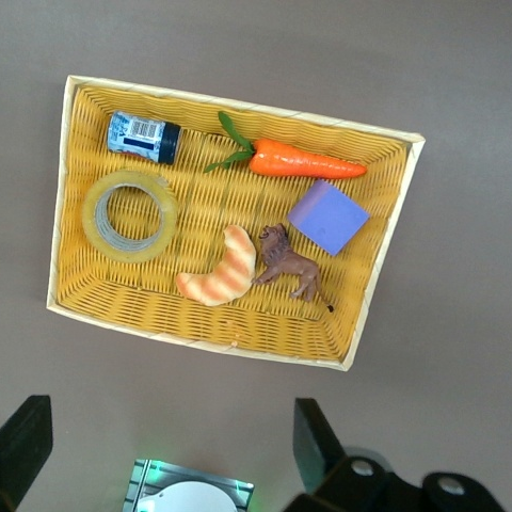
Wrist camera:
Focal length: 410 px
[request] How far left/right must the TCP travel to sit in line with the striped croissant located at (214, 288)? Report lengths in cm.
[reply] right 2.7 centimeters
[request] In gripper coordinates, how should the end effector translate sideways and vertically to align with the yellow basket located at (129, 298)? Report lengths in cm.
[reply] left 8.4 centimeters and down 3.8 centimeters
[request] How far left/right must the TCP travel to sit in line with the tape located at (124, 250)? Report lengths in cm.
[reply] left 8.3 centimeters
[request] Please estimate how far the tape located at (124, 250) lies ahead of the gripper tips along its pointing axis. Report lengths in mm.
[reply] approx. 343 millimeters
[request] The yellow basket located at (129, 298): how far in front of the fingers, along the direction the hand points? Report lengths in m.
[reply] approx. 0.382 meters
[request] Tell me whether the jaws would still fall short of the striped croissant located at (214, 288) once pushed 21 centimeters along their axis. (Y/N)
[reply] Y
